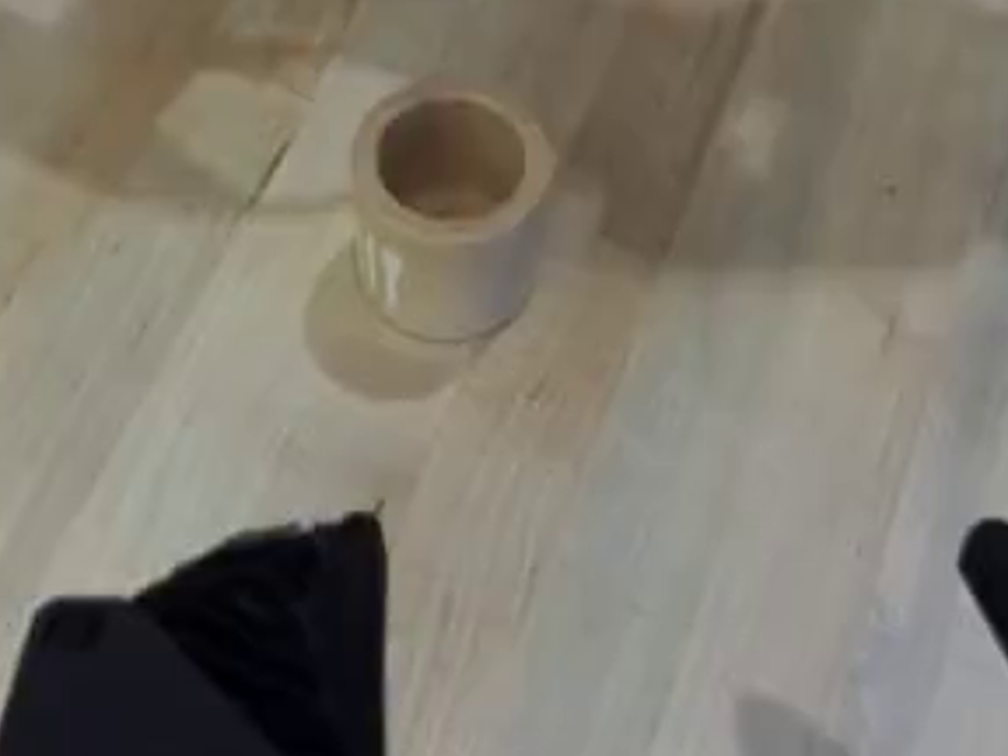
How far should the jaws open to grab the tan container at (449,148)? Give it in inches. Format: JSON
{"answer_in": 2.2}
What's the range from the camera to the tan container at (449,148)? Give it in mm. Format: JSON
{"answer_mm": 387}
